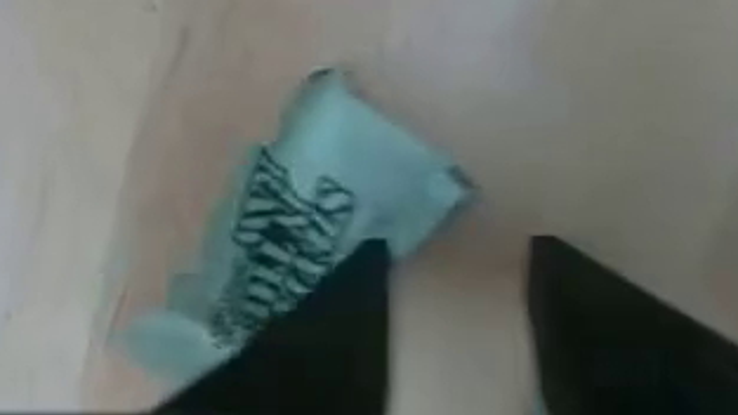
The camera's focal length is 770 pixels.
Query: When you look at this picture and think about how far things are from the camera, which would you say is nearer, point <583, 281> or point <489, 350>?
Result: point <583, 281>
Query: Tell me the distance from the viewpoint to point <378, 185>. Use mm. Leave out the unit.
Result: 109
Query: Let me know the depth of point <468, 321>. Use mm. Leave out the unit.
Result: 116
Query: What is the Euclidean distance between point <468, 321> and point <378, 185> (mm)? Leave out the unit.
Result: 25
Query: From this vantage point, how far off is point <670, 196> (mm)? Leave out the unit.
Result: 103
